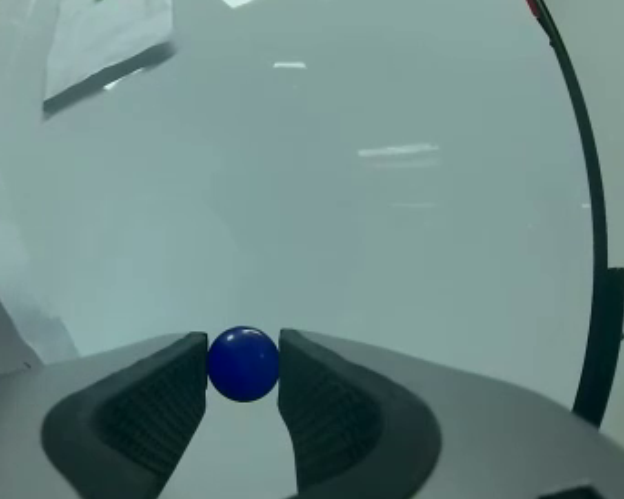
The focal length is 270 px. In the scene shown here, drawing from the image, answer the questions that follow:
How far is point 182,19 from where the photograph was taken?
8.62 inches

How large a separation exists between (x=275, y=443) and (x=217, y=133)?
0.846ft

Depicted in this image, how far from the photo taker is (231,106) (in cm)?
21.4

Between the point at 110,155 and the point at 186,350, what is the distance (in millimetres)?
229

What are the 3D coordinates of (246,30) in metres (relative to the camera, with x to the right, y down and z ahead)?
(-0.058, -0.222, 0.219)

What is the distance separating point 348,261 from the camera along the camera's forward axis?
0.209 metres

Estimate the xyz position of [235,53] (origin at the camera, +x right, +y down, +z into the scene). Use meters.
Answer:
(-0.068, -0.190, 0.217)

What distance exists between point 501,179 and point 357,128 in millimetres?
130

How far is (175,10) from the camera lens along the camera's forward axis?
22.0 cm

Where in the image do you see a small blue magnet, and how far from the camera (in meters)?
(244,363), 0.108 meters

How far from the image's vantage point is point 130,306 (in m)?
0.202

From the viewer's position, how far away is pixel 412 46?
22.0 centimetres

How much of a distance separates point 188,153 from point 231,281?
4.58 inches

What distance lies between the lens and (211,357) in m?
0.106

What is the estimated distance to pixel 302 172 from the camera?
0.693ft
